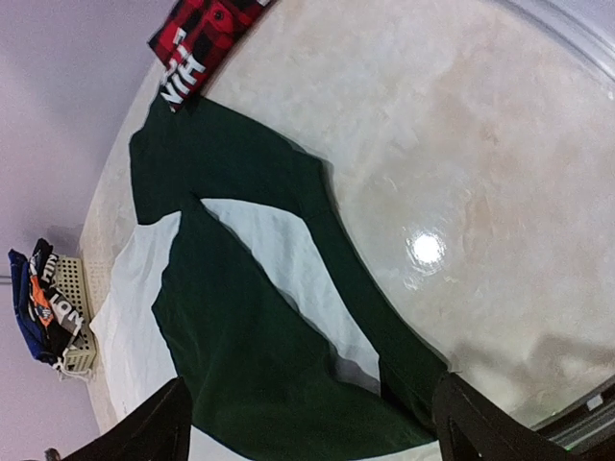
Q: What vertical offset, in the gripper frame, lies between the plaid shirt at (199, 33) and the gripper's approach axis?
A: 0.162 meters up.
Q: How far to the side of the end effector does the plaid shirt lie?
A: Close to 0.130 meters to the left.
Q: Quick check: fingertips to the plaid shirt, along the approach axis, how far?
A: Close to 0.333 meters.
